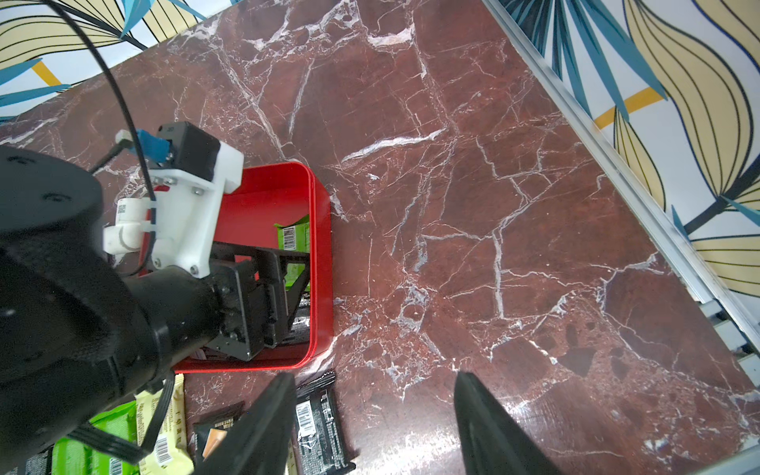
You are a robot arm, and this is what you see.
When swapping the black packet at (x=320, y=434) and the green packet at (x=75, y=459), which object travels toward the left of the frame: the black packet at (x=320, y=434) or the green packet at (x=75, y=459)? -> the black packet
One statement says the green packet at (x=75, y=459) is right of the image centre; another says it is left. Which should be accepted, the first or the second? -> the second
